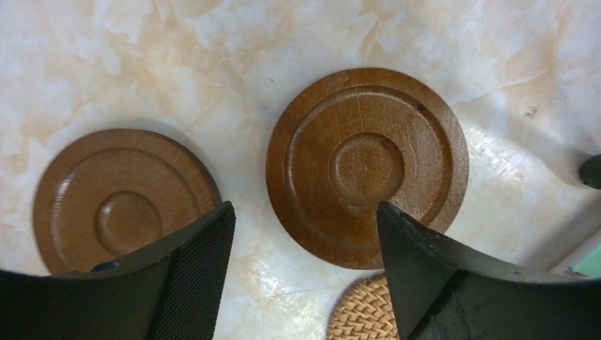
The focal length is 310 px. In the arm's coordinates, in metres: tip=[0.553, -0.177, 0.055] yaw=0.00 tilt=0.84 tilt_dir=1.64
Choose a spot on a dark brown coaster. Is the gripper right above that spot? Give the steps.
Dark brown coaster: at (368, 146)
Where the gripper would land: (308, 203)
Offset right in the image ≈ 0.033 m
Offset up in the image ≈ 0.032 m
Image right, in the arm's axes = (cos(yaw), sin(yaw)) = (cos(0.00), sin(0.00)) = (1.000, 0.000)
Image up, in the arm's axes = (-sin(yaw), cos(yaw)) = (0.000, 1.000)
Move = offset right × image right + offset up × image up = 0.033 × (1.000, 0.000) + 0.032 × (0.000, 1.000) = (0.033, 0.032) m
Target = tip + move = (0.553, -0.177) + (0.033, 0.032) = (0.586, -0.145) m
Length of the move = √(0.033² + 0.032²) = 0.046 m
Lined up (within 0.02 m)? 0.046 ≥ 0.02, so no
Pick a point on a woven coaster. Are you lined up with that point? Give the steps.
Woven coaster: at (361, 321)
Where the gripper would land: (308, 203)
Offset right in the image ≈ 0.031 m
Offset up in the image ≈ -0.071 m
Image right, in the arm's axes = (cos(yaw), sin(yaw)) = (cos(0.00), sin(0.00)) = (1.000, 0.000)
Image up, in the arm's axes = (-sin(yaw), cos(yaw)) = (0.000, 1.000)
Move = offset right × image right + offset up × image up = 0.031 × (1.000, 0.000) + (-0.071) × (0.000, 1.000) = (0.031, -0.071) m
Target = tip + move = (0.553, -0.177) + (0.031, -0.071) = (0.584, -0.248) m
Length of the move = √(0.031² + (-0.071)²) = 0.077 m
Lined up (within 0.02 m)? 0.077 ≥ 0.02, so no
